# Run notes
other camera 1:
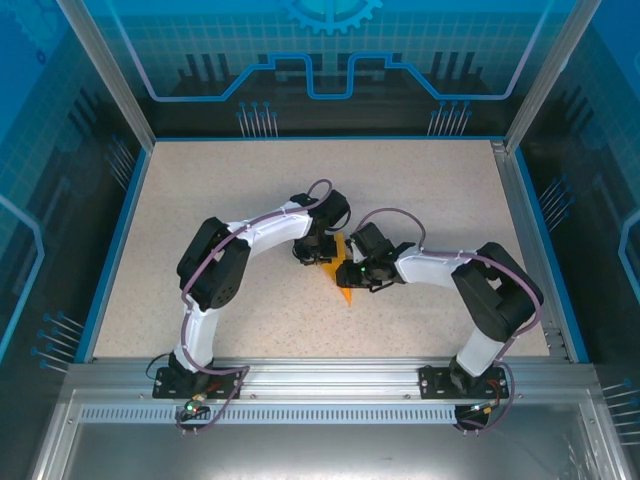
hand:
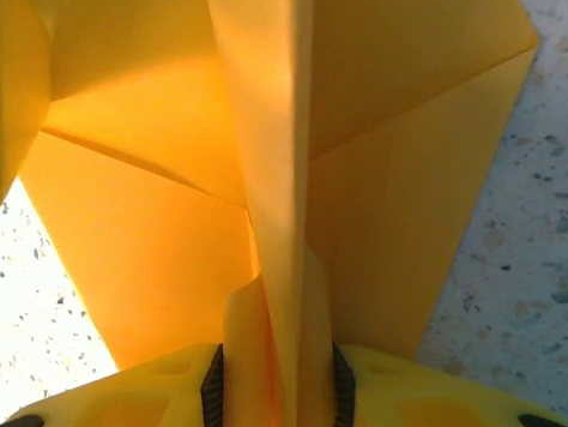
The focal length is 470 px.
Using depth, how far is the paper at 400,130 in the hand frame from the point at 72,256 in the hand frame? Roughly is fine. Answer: 8 cm
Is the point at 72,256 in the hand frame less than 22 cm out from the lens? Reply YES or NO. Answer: YES
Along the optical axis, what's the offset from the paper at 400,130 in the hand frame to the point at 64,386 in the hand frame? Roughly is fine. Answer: 6 cm
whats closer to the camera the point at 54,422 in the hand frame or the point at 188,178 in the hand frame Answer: The point at 54,422 in the hand frame
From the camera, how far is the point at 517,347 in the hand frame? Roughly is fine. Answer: 8 cm
